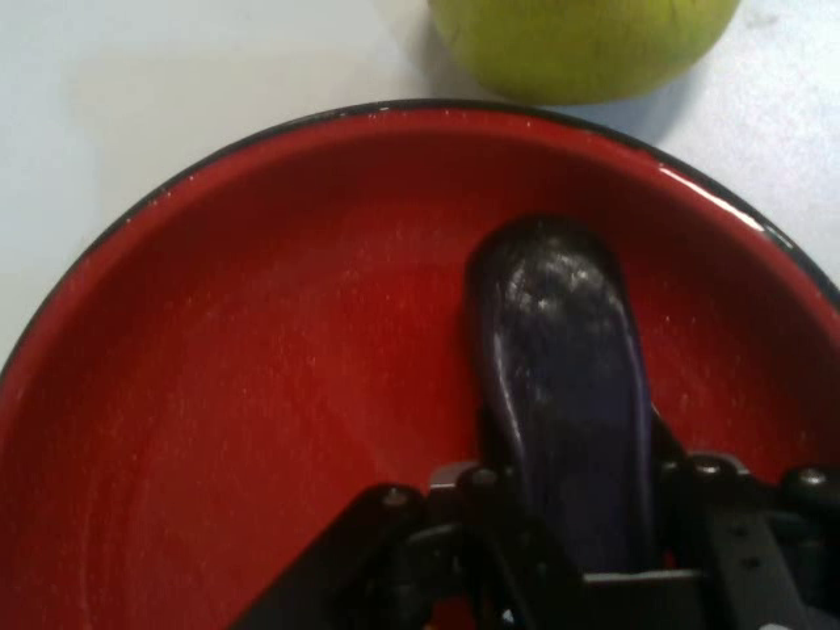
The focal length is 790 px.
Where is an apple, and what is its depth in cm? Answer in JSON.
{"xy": [534, 51], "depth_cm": 18.6}
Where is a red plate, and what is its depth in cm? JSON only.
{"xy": [246, 360], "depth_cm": 23.2}
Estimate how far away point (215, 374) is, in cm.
23.3
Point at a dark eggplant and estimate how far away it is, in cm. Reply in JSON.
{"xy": [549, 318], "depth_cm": 16.5}
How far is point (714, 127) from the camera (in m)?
0.218
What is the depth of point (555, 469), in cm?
15.6
